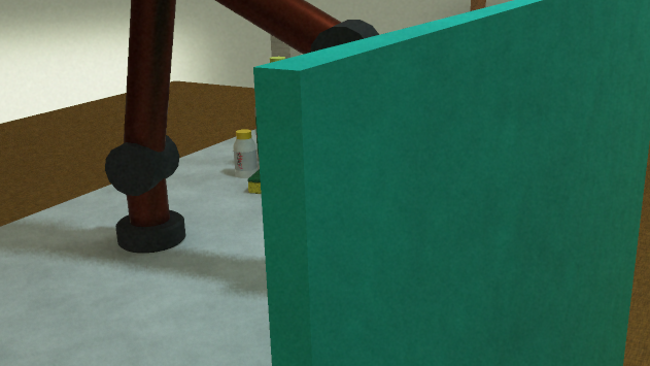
In this image, the depth of the bottle near x=244, y=155 is roughly 1.42 metres.
The real-world distance between the bottle near x=244, y=155 and the spot at pixel x=185, y=181 is approximately 0.13 metres.
Between the spot at pixel x=245, y=0 and the spot at pixel x=217, y=145, the lens is nearest to the spot at pixel x=245, y=0.
The distance between the lens and the spot at pixel x=185, y=181 is 1.42 metres.
The estimated depth of the spot at pixel x=157, y=204 from the camera is 1.10 metres.
A string stretched from the spot at pixel x=217, y=145 to the spot at pixel x=245, y=0 would measure 0.78 metres.
When the spot at pixel x=172, y=166 and the spot at pixel x=171, y=201 are compared by camera distance, the farther is the spot at pixel x=171, y=201.
The depth of the spot at pixel x=163, y=244 is 1.10 metres.
